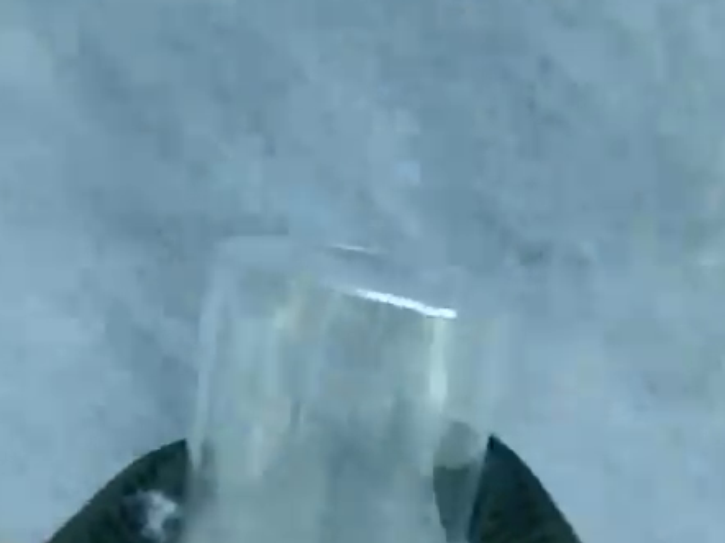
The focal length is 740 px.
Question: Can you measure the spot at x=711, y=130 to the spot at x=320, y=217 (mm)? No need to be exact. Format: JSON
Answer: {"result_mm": 59}

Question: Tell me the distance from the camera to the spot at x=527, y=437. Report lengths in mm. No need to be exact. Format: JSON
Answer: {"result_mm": 121}

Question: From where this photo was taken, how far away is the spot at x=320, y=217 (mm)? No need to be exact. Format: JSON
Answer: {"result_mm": 117}

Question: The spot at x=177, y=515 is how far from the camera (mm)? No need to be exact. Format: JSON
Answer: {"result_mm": 99}

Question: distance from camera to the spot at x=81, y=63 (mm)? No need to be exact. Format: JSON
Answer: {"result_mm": 115}

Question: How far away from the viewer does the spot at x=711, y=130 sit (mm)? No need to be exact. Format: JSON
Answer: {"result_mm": 112}

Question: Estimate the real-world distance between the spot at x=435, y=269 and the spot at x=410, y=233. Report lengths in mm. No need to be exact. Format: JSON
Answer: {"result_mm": 7}

